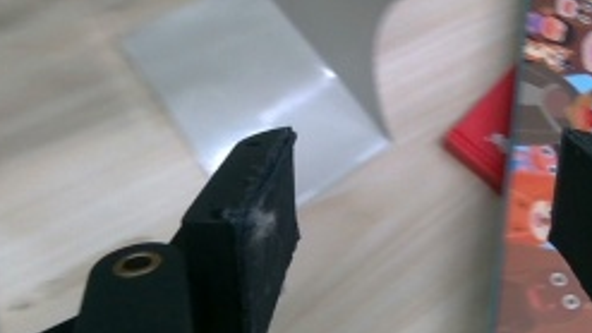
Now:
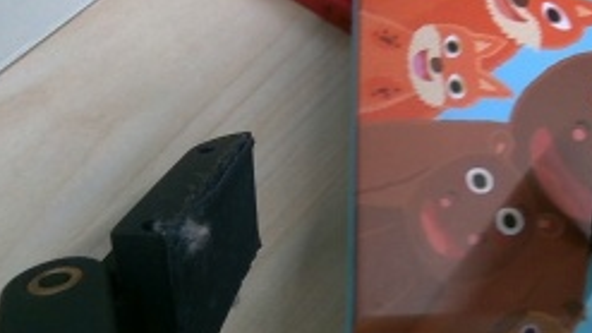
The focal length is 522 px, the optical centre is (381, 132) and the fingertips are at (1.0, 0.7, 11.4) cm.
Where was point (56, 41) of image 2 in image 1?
[353, 173]
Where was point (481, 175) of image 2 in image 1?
[560, 277]
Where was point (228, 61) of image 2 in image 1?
[434, 196]
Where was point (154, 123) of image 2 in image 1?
[395, 222]
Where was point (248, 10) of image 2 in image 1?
[447, 171]
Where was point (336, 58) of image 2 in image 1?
[488, 204]
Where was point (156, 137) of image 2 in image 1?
[395, 229]
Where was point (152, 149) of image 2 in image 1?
[392, 235]
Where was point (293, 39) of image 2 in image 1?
[467, 190]
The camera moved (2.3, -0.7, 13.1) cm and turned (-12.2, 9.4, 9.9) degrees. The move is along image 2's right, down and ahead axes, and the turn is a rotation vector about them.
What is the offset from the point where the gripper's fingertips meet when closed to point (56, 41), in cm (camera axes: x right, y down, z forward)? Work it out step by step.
In image 1: (353, 173)
Lens distortion: small
Without the rotation = (353, 173) rotated by (12.2, -9.4, -9.9) degrees = (263, 73)
Parallax in x = 263 - 56 = 207 px
Pixels from centre = 263 - 381 = -118 px
Depth = (focal length · move right - pixels from centre · move ahead) / parallax = (522 · 2.3 - (-118) · 13.1) / 207 = (1200.6 - (-1545.8)) / 207 = 2746.4 / 207 = 13.3 cm
Right of the camera = (x - centre x) · depth / focal length = (56 - 381) · 13.3 / 522 = -8.3 cm
Down from the camera = (y - centre y) · depth / focal length = (41 - 132) · 13.3 / 522 = -2.3 cm
Offset = (right, down, depth) - fingertips = (-8.3, -2.3, 13.3) - (1.0, 0.7, 11.4) = (-9.3, -3.0, 1.9) cm
Would closing now pinch that exact spot? no
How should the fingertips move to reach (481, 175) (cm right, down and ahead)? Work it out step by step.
In image 1: (560, 277)
Lens distortion: small
Without the rotation = (560, 277) rotated by (12.2, -9.4, -9.9) degrees = (476, 136)
Parallax in y = 136 - 175 = -39 px
Pixels from centre = 136 - 132 = 4 px
Depth = (focal length · move down - pixels from centre · move ahead) / parallax = (522 · (-0.7) - 4 · 13.1) / (-39) = (-365.4 - 52.4) / (-39) = -417.8 / (-39) = 10.7 cm
Right of the camera = (x - centre x) · depth / focal length = (481 - 381) · 10.7 / 522 = 2.0 cm
Down from the camera = (y - centre y) · depth / focal length = (175 - 132) · 10.7 / 522 = 0.9 cm
Offset = (right, down, depth) - fingertips = (2.0, 0.9, 10.7) - (1.0, 0.7, 11.4) = (1.0, 0.2, -0.7) cm
Would closing now pinch that exact spot? yes
